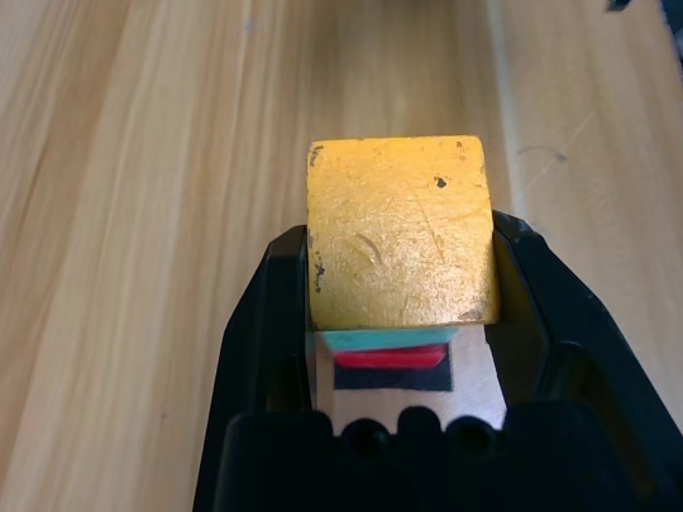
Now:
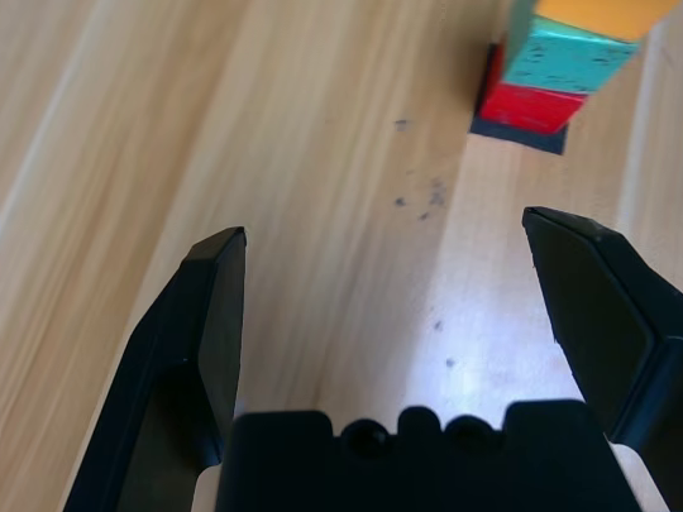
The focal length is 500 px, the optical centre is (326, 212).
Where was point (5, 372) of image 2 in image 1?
out of view
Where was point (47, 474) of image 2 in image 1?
out of view
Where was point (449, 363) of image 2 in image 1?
out of view
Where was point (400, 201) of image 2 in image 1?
hidden
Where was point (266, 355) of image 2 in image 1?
out of view
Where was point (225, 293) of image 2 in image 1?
on the gripper
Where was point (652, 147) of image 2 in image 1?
hidden
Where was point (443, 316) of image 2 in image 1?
out of view
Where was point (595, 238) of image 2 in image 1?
on the gripper
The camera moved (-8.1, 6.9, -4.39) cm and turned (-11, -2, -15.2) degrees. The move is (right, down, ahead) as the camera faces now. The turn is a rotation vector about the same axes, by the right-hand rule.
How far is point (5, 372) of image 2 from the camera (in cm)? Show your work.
Same point in image 1: out of view, so can't triangulate
Depth by eye: about 24.8 cm
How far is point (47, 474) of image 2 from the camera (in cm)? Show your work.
Same point in image 1: out of view, so can't triangulate
Depth by eye: about 23.5 cm
